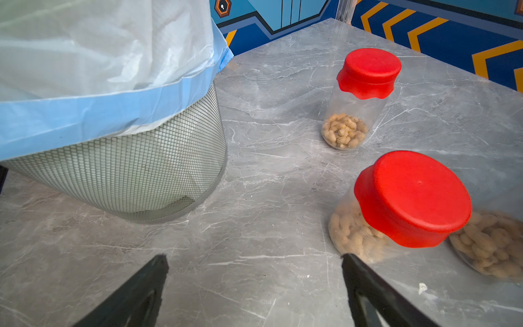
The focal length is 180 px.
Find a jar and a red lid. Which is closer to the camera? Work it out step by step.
Jar: pixel (364, 84), depth ≈ 22.9 cm
Red lid: pixel (413, 198), depth ≈ 13.7 cm
Compare the depths: 13.7 < 22.9
Closer to the camera: red lid
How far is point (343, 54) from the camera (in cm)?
50.0
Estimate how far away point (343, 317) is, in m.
0.200
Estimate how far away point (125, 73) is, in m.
0.103
